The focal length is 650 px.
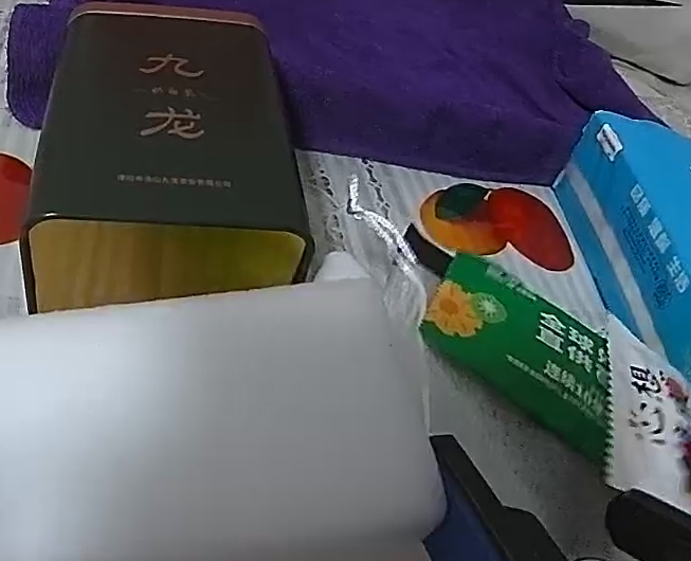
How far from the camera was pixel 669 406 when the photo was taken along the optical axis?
0.626 feet

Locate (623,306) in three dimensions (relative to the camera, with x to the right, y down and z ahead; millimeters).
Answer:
(128, 12, 277)

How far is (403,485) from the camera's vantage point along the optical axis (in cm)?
10.2

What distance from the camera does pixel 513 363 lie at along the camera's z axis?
0.590 ft

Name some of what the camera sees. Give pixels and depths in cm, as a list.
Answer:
- dark green tin (166, 150): 17.5 cm
- purple towel (367, 34): 38.2 cm
- white foam block (198, 447): 9.9 cm

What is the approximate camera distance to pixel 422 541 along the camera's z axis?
0.111 metres

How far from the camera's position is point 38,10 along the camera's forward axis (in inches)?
9.11

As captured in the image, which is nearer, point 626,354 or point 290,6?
point 626,354

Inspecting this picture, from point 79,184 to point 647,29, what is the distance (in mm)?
509

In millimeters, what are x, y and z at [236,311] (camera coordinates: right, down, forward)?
(-20, 6, 116)

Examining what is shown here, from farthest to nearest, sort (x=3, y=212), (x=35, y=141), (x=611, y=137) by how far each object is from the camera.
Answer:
1. (x=611, y=137)
2. (x=35, y=141)
3. (x=3, y=212)

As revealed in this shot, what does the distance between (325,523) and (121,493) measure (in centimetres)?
3.2

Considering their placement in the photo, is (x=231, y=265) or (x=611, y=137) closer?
(x=231, y=265)

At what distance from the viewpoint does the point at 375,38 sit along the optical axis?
382mm

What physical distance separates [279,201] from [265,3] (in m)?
0.241

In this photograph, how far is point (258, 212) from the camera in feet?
0.564

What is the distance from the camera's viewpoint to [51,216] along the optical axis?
0.152m

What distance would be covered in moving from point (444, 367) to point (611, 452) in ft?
0.180
